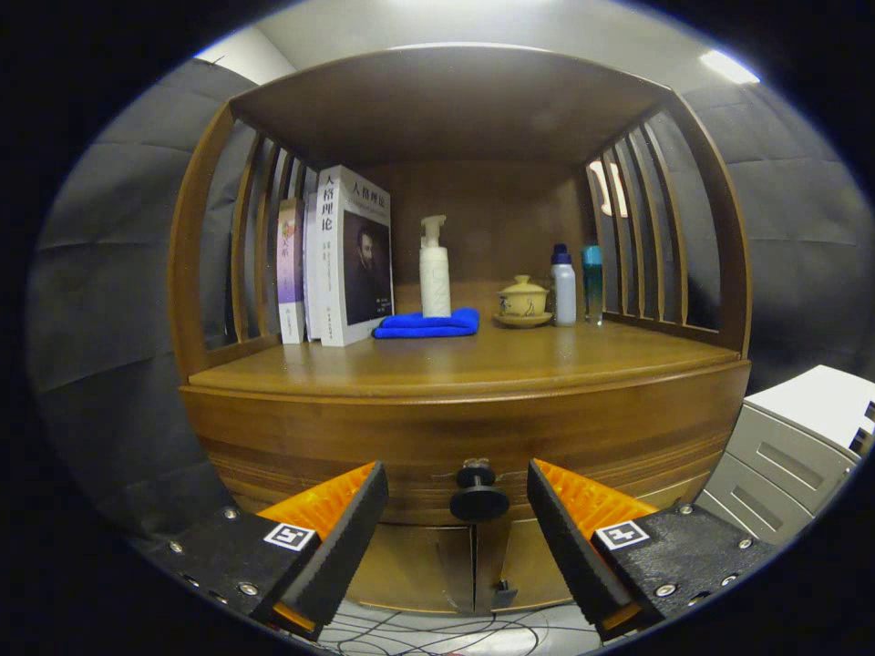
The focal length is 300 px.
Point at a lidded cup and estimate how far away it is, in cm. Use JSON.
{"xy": [522, 301], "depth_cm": 40.6}
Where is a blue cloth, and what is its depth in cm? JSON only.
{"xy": [427, 323], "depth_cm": 37.9}
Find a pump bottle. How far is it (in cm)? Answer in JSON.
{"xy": [435, 269], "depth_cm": 41.8}
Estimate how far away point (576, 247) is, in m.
0.508
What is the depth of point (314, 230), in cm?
33.7
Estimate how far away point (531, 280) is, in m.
0.522
